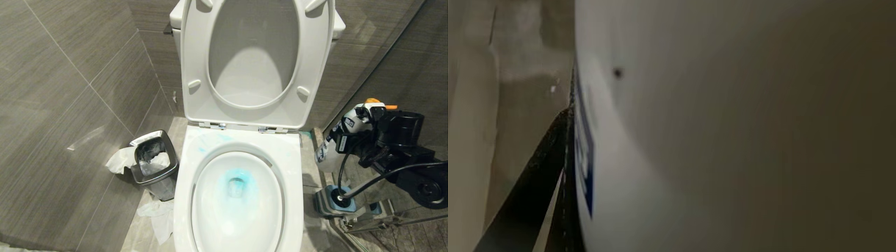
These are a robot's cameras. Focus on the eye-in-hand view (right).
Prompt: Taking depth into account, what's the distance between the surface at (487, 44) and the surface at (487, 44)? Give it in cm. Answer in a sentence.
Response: A string stretched from the surface at (487, 44) to the surface at (487, 44) would measure 0.1 centimetres.

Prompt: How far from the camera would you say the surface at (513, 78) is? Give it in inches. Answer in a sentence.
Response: From where the picture was taken, the surface at (513, 78) is about 25.0 inches away.

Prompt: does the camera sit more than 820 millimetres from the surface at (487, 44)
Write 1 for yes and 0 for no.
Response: 0

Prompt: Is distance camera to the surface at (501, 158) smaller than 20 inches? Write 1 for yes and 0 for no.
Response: 0

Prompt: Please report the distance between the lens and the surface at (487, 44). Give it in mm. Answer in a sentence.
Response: From the lens, the surface at (487, 44) is about 636 millimetres away.

